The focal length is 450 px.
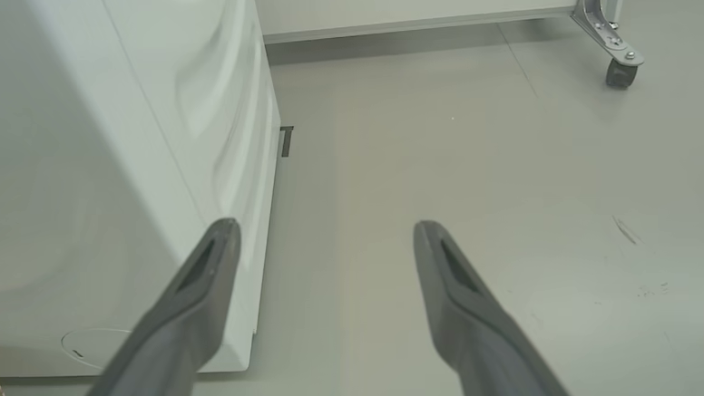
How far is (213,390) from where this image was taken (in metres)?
0.47

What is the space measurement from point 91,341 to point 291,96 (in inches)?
23.58

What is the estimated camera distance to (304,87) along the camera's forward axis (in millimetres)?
892

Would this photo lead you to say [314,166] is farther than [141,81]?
Yes

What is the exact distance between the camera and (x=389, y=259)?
1.932ft

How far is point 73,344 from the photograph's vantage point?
1.286 feet

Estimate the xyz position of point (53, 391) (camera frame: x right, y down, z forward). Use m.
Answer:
(-0.335, 0.219, 0.464)

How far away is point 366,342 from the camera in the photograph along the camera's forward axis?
0.51 meters

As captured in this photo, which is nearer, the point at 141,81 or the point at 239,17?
the point at 141,81

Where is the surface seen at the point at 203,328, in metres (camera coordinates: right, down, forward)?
(-0.028, 0.025, 0.081)

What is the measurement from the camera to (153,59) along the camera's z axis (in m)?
0.28

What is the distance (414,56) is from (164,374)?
962 millimetres

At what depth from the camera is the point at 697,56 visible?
35.44 inches

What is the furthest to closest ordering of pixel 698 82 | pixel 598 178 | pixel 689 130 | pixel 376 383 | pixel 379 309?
pixel 698 82 > pixel 689 130 > pixel 598 178 > pixel 379 309 > pixel 376 383

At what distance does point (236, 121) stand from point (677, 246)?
56.6cm

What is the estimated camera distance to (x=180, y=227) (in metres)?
0.31

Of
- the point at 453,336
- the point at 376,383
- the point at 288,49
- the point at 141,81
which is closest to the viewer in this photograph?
the point at 453,336

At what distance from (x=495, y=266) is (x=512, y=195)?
0.442ft

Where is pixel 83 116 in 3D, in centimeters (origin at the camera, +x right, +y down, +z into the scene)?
(-13.6, -4.1, 21.1)

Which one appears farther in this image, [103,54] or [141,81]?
[141,81]

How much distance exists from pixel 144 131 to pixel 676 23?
115.5 cm

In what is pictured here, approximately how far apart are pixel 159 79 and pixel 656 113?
809 mm

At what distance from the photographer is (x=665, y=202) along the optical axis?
641mm
